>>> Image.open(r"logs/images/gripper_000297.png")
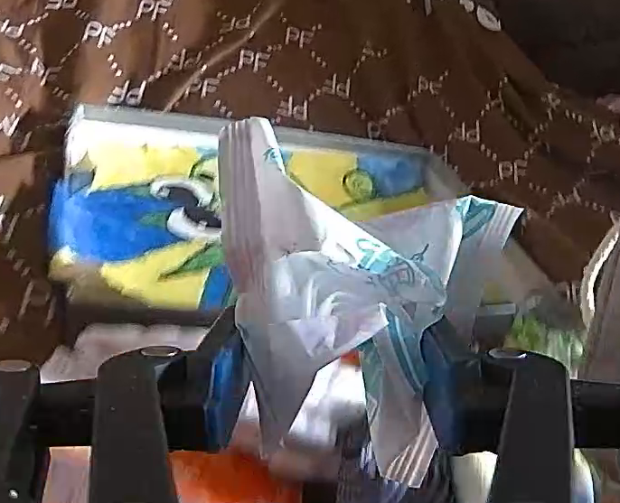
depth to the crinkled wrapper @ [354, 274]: 13.8 cm.
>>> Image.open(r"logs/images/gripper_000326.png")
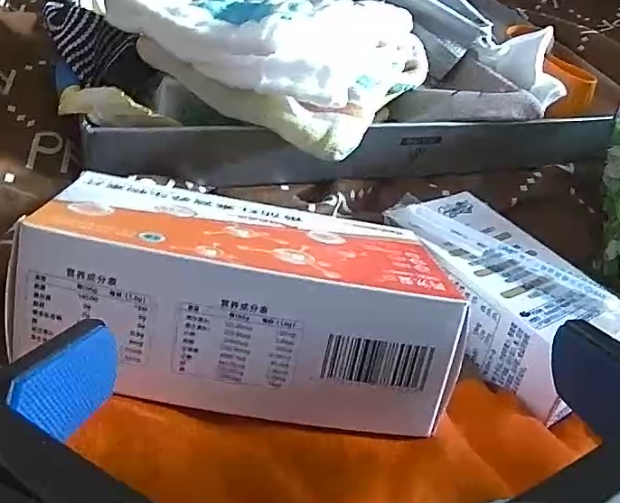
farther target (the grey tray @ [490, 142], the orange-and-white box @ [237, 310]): The grey tray.
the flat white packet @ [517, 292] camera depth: 25.7 cm.
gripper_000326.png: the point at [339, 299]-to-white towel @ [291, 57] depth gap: 10.5 cm.
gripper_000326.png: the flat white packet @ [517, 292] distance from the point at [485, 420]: 5.6 cm.
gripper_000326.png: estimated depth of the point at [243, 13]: 30.5 cm.
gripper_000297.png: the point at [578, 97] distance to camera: 72.6 cm.
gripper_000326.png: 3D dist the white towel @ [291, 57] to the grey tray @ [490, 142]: 13.0 cm.
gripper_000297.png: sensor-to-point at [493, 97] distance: 75.4 cm.
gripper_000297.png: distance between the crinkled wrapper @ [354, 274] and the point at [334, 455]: 15.5 cm.
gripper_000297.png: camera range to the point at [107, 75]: 61.8 cm.
